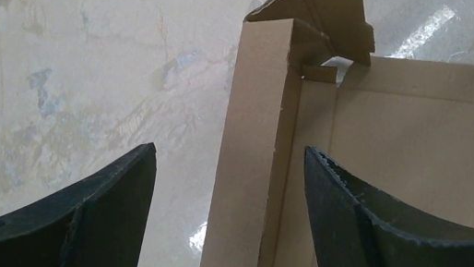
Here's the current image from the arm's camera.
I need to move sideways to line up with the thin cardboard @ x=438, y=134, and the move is 5.9 inches to the right.
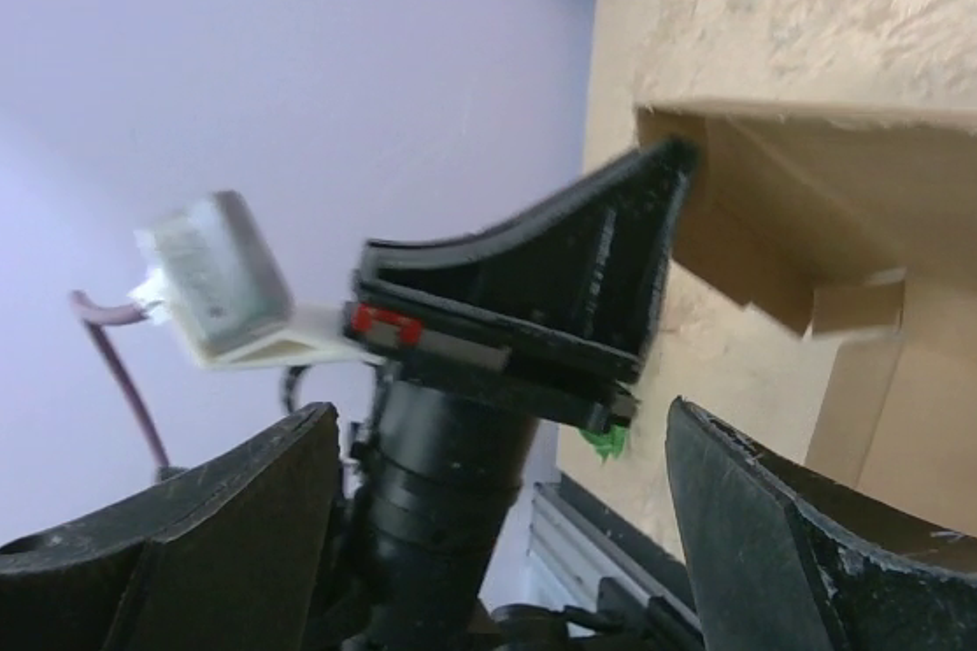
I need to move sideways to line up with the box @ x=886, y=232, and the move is 5.8 inches to the right.
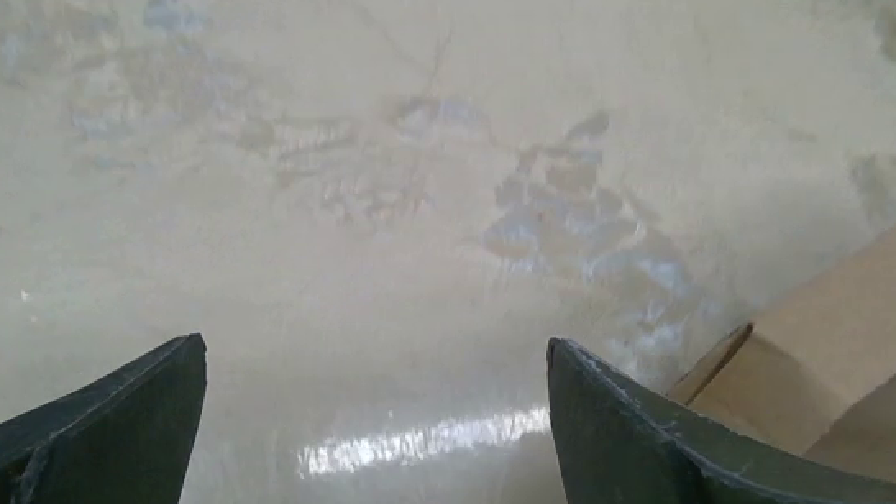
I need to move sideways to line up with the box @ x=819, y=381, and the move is 4.0 inches to the right.
